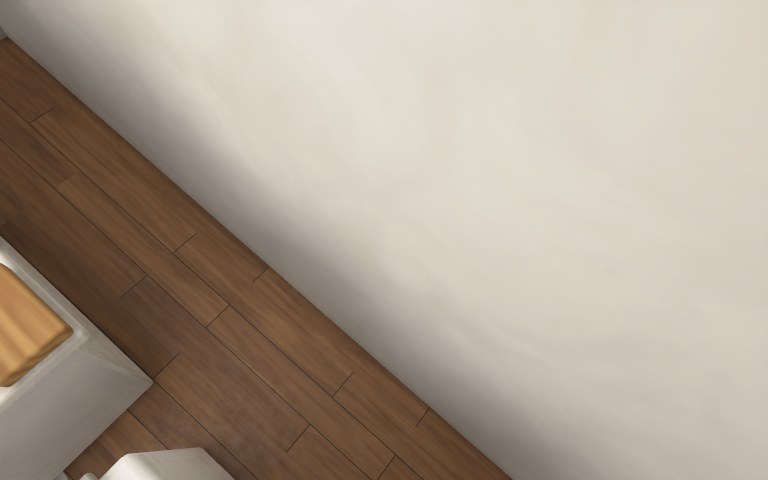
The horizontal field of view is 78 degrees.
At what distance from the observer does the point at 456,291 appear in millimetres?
1049

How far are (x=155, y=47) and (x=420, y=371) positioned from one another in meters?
1.28

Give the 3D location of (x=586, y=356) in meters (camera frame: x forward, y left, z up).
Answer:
(0.885, -0.377, -0.217)

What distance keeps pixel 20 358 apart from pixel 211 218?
3.903 feet

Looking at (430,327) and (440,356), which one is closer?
(430,327)

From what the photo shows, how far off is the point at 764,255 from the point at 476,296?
0.55 meters

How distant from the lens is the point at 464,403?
1607 mm

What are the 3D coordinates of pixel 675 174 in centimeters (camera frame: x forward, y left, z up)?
(50.8, -31.1, 7.0)

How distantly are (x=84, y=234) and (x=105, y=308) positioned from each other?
340mm

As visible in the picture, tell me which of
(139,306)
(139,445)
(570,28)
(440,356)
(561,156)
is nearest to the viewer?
(570,28)

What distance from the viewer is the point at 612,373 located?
868mm

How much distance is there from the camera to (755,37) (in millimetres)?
379

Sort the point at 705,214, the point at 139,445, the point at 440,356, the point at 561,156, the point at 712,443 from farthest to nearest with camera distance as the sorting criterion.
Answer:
the point at 139,445 > the point at 440,356 > the point at 712,443 > the point at 561,156 > the point at 705,214

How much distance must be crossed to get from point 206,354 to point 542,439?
1.27m

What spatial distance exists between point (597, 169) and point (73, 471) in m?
1.94

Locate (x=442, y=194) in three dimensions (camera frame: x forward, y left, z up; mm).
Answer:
(820, -101, 78)

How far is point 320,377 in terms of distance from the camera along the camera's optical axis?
1927 millimetres

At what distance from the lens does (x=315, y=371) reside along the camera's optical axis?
1.93m

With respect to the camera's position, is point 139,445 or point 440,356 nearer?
point 440,356

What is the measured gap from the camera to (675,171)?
0.51 metres

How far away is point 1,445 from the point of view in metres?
1.14

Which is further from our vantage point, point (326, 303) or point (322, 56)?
point (326, 303)

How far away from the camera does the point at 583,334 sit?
2.755ft
